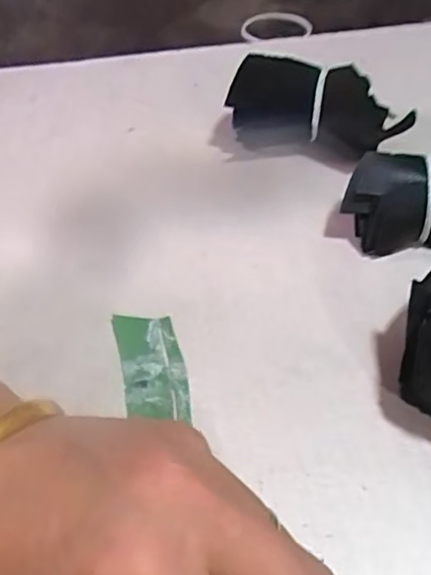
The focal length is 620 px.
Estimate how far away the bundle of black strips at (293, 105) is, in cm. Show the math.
Opposite edges: (231, 83), (414, 123)
Real span ≈ 11.0 cm
Span in pixels = √((414 - 231)² + (123 - 83)²) = 187 px
Distance from the camera = focal length · real span / span in pixels = 620 · 11.0 / 187 = 36.5 cm
